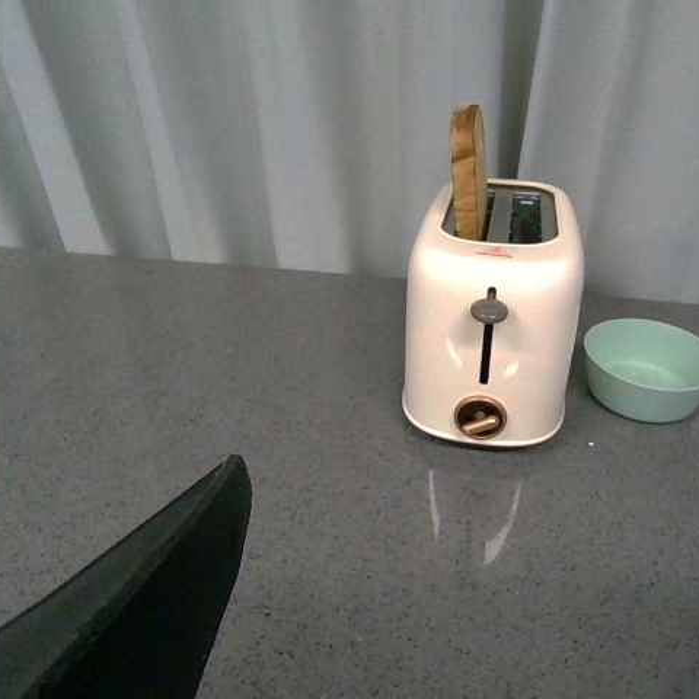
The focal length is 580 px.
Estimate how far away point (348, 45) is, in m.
0.612
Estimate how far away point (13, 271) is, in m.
0.746
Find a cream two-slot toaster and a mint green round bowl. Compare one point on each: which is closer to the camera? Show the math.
Cream two-slot toaster: pixel (494, 302), depth ≈ 37.0 cm
Mint green round bowl: pixel (653, 370), depth ≈ 56.1 cm
Compare the depths: 37.0 < 56.1
Closer: cream two-slot toaster
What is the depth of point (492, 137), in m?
0.620
